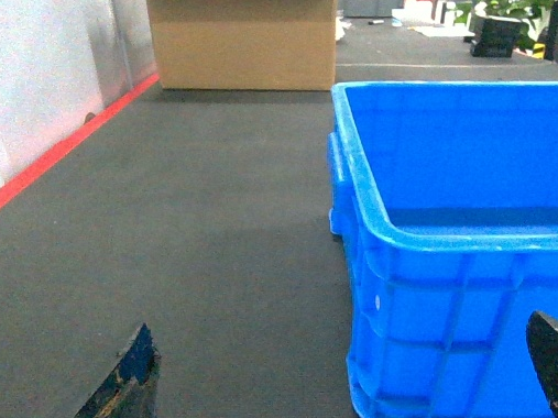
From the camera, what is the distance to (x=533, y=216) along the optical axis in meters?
0.542

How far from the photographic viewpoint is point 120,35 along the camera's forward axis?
1189 mm

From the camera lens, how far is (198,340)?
39.5cm

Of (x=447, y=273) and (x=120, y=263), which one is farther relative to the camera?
(x=120, y=263)

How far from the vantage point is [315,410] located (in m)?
0.326

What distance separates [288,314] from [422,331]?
0.594ft

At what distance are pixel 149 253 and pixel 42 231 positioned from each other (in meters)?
0.163

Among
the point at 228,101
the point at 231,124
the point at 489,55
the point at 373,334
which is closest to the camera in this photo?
the point at 373,334

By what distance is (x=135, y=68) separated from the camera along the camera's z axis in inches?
50.52

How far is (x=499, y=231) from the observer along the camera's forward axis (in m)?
0.516

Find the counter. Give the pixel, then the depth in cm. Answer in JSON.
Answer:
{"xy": [160, 246], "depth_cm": 53.4}

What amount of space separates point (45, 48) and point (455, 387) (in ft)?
2.950

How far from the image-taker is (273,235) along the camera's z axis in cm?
54.7

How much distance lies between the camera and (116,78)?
115.5cm

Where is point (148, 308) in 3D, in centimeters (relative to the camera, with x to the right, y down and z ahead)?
(-12.7, 9.8, 43.5)

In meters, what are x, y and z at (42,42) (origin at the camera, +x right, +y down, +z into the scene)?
(-0.431, -0.304, 0.849)

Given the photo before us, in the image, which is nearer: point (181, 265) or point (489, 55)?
point (181, 265)

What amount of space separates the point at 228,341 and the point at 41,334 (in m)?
0.174
